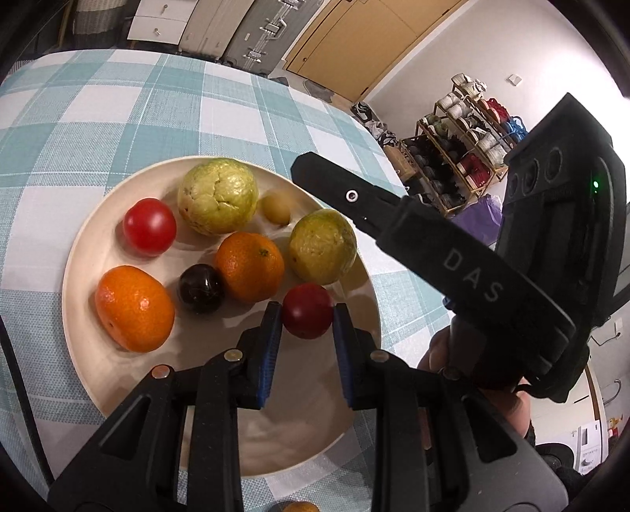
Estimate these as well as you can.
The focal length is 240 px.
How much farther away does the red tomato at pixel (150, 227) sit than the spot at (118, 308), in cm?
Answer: 3.8 centimetres.
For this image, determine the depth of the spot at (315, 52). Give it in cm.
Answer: 178.4 centimetres.
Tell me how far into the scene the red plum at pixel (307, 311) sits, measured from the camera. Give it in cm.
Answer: 11.6 centimetres.
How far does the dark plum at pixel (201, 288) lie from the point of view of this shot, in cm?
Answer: 12.7 centimetres.
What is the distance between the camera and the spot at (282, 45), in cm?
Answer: 122.8 centimetres.
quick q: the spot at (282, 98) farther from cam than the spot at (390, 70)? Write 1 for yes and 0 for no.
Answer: 0
